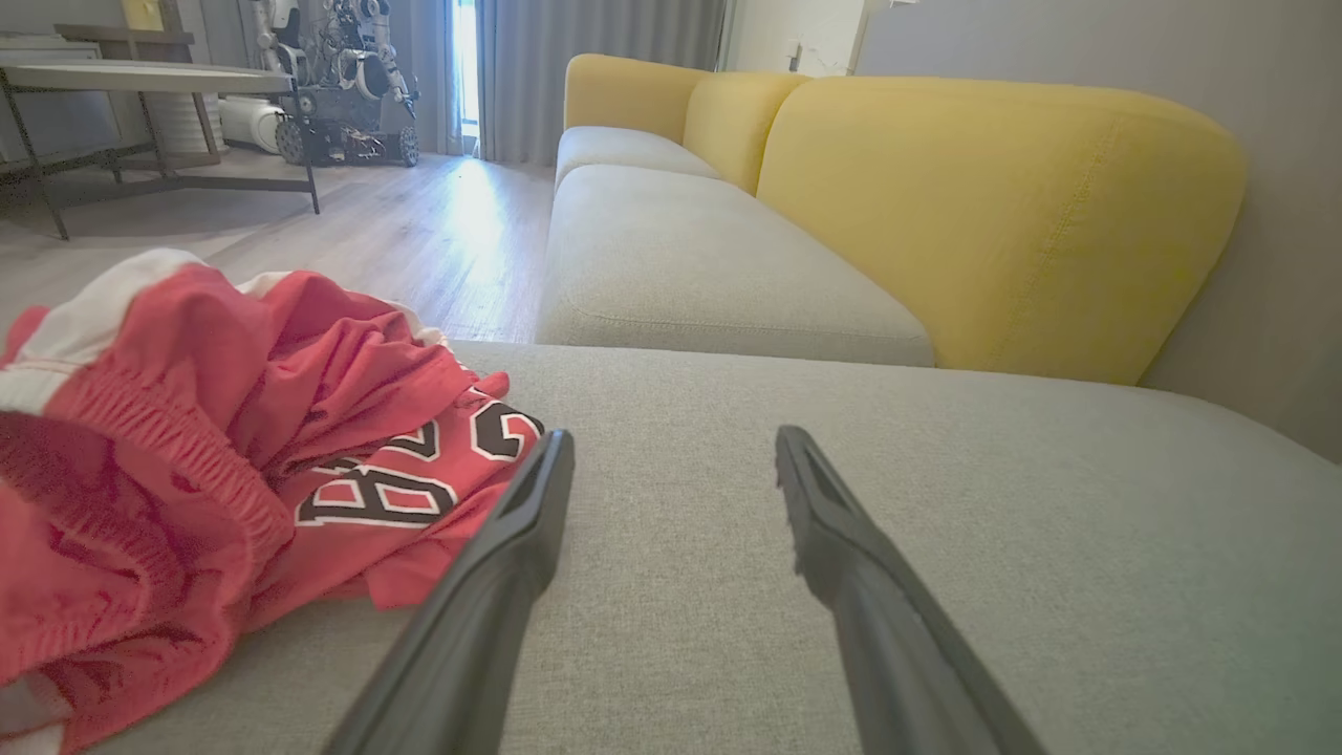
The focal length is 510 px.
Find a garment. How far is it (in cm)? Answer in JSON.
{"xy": [210, 461], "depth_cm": 15.5}
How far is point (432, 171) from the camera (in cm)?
282.1
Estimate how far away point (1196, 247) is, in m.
0.641
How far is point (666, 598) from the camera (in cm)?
24.3
